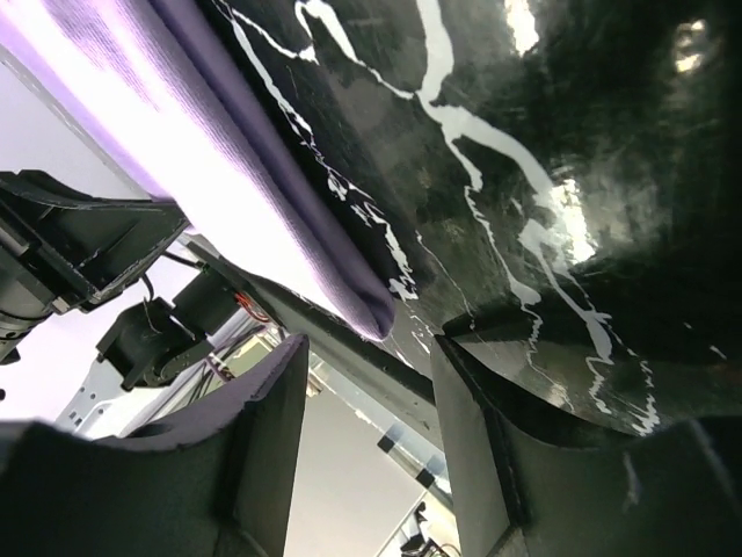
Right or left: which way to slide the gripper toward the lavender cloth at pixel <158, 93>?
Left.

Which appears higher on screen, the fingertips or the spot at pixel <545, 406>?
The fingertips.

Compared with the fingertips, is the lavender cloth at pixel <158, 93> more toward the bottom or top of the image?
Top.

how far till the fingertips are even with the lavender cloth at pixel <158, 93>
Approximately 2.4 centimeters.

